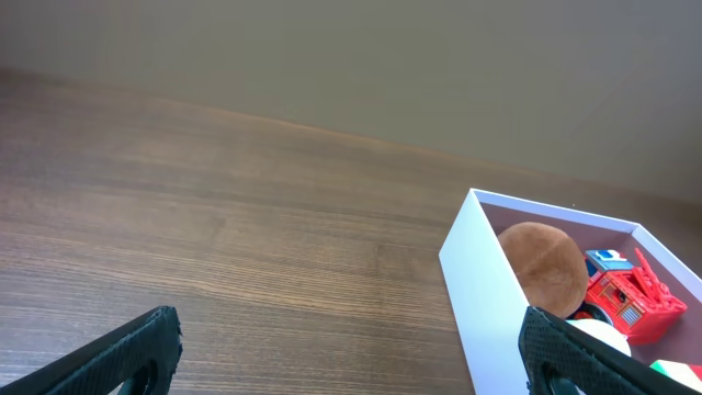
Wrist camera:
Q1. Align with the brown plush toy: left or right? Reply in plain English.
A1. Easy: right.

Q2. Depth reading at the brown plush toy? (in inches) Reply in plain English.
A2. It's 12.5in away.

